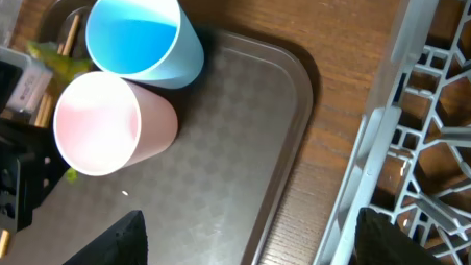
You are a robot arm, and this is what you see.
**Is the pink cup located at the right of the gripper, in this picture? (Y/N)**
N

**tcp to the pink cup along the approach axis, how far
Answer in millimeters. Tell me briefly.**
187 millimeters.

